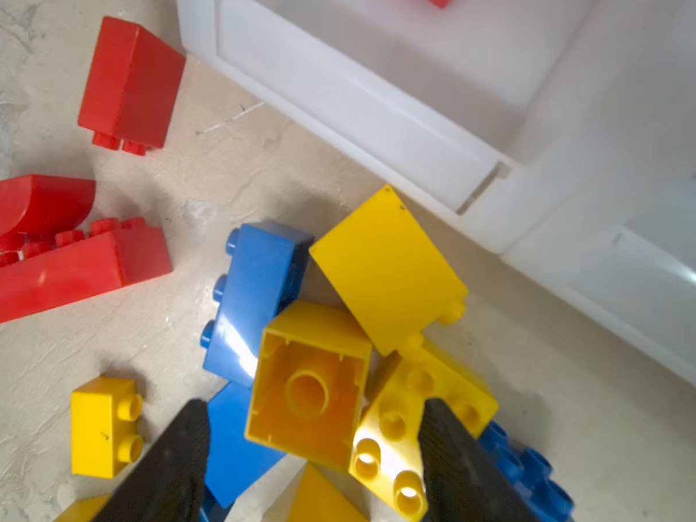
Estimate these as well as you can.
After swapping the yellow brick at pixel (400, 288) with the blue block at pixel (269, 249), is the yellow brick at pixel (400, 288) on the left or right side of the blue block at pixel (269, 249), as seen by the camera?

left

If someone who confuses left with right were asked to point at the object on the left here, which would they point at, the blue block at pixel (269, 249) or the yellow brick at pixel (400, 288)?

the yellow brick

